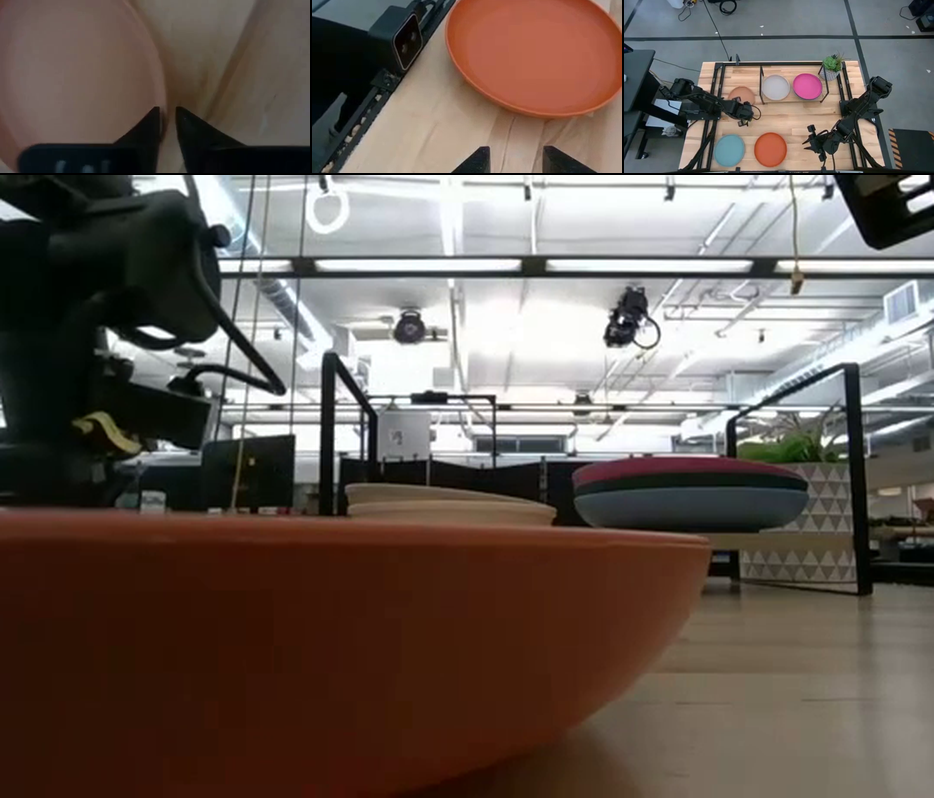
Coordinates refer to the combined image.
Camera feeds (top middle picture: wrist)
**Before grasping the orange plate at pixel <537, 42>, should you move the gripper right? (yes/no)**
Yes

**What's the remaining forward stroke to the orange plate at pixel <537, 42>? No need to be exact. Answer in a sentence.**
Counting only the direction the gripper points, the orange plate at pixel <537, 42> is ahead of the jaw tips by 0.22 m.

